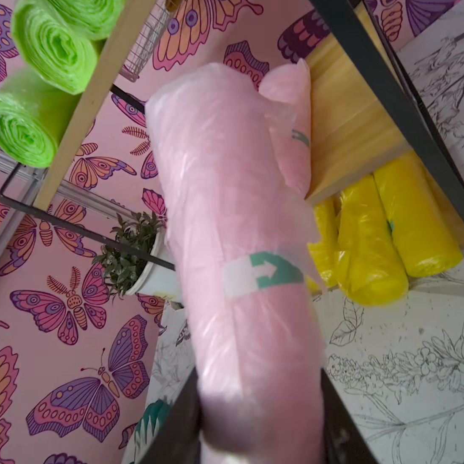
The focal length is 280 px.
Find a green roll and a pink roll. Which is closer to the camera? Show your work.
Green roll: at (26, 112), depth ≈ 19.3 cm
Pink roll: at (240, 232), depth ≈ 8.4 cm
Comparison: 8.4 < 19.3
Closer to the camera: pink roll
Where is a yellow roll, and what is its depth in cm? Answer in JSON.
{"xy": [426, 244], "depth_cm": 28.1}
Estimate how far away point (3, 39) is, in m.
0.51
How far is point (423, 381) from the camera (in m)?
0.28
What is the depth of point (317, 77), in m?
0.31
